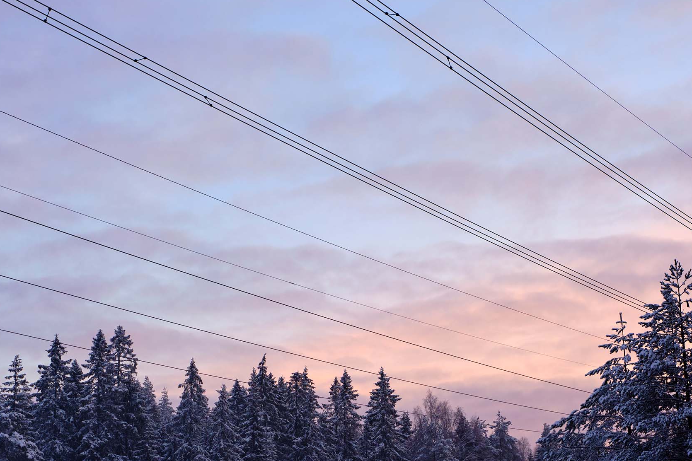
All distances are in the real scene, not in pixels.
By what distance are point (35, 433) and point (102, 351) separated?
11.7m

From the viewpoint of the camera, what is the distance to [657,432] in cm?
2865

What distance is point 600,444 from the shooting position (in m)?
32.3

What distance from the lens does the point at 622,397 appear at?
30281 mm

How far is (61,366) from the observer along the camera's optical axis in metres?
75.3

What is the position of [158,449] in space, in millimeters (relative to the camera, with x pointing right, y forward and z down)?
(-20121, 76477, 23563)

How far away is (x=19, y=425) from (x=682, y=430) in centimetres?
5334

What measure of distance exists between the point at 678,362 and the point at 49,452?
58356 millimetres

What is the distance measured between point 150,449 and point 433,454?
3005cm

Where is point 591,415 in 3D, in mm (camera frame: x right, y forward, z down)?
(11413, 33186, 8591)

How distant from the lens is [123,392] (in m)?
71.5

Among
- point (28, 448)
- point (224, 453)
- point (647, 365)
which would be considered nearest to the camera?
point (647, 365)

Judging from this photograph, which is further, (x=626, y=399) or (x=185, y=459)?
(x=185, y=459)

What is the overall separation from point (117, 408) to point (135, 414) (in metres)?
2.01

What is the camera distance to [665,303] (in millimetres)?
29908

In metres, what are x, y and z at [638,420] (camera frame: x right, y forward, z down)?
(11.84, 28.92, 7.69)

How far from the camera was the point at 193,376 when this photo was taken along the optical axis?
76950 mm

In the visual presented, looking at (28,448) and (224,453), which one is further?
(224,453)

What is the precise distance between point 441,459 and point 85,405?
37025 mm

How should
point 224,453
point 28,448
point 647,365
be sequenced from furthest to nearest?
point 224,453, point 28,448, point 647,365

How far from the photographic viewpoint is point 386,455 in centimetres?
7933

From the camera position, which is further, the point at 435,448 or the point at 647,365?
the point at 435,448

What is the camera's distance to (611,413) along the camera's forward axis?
32.4 metres
